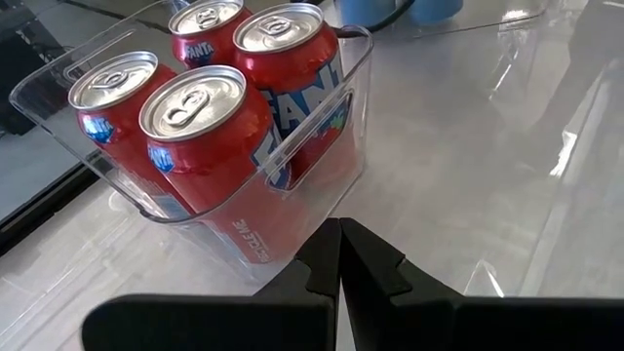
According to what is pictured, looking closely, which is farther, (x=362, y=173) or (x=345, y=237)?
(x=362, y=173)

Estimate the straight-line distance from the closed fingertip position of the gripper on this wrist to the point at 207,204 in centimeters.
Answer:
8.1

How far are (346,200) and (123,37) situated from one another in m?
0.25

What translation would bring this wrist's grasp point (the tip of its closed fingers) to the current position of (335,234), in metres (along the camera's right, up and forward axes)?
(-0.004, 0.003, -0.020)

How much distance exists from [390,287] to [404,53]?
1.133 ft

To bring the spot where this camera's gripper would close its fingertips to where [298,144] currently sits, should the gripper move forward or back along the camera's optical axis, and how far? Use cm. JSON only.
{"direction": "forward", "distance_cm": 5.9}

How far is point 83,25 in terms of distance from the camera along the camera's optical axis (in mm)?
2819

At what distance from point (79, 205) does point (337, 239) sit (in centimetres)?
32.1

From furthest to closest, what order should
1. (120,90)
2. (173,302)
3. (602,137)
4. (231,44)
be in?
(602,137)
(231,44)
(120,90)
(173,302)

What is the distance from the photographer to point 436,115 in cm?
28.4

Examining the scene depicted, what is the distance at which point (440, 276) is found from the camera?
0.20 m

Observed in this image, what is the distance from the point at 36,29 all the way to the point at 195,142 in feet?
10.44

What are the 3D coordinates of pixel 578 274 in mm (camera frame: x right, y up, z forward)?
(154, -56, 182)

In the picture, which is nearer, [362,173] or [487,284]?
[487,284]

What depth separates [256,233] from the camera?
0.578ft

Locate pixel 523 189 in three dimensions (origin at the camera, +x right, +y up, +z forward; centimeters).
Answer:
(14.8, -0.8, 22.2)

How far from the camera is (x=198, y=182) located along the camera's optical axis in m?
0.15

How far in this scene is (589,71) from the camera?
279 mm

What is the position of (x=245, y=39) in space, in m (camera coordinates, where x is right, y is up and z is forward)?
(-0.040, 0.080, 0.181)

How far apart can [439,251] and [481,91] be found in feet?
0.56

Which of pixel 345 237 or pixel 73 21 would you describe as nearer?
pixel 345 237

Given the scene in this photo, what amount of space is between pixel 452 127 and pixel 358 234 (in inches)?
8.59

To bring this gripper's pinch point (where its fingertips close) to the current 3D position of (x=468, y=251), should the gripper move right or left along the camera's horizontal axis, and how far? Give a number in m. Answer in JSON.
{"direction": "right", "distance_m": 0.089}

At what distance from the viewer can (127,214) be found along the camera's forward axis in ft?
0.93

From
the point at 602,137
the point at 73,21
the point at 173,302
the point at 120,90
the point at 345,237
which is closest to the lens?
the point at 173,302

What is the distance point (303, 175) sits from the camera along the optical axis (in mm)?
192

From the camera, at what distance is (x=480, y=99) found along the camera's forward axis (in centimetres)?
28.5
